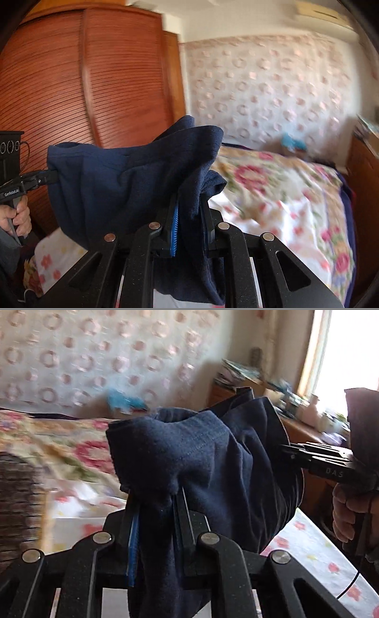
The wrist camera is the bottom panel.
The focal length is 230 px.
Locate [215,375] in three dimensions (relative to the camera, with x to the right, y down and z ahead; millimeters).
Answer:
(275, -875, 2233)

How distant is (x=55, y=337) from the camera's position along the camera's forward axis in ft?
4.563

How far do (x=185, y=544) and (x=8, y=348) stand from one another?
79.58 inches

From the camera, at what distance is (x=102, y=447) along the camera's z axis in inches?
42.76

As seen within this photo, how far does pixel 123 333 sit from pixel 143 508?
1.950m

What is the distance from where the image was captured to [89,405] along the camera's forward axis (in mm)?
1830

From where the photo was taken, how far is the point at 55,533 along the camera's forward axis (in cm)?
31.3

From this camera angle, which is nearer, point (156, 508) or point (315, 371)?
point (156, 508)

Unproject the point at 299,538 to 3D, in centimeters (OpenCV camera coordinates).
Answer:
(24.2, 16.6, 44.9)

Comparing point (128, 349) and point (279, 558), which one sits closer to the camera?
point (279, 558)

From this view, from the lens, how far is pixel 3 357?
1253 mm

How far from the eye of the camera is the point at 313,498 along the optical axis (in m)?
1.436

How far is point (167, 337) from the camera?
1816mm

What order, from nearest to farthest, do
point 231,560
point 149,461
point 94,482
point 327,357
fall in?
point 231,560
point 149,461
point 94,482
point 327,357

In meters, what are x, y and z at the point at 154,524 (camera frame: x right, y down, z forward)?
(-0.016, 0.028, 0.105)

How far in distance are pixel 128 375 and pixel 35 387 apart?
812mm

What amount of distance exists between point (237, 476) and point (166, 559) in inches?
2.75

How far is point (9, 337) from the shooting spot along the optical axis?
47.01 inches

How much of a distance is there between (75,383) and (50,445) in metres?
0.980

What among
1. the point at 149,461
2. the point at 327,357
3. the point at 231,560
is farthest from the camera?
the point at 327,357

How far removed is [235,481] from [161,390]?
205.4 cm

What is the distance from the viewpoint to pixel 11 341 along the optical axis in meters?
1.217

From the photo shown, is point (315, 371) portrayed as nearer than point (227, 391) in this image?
Yes
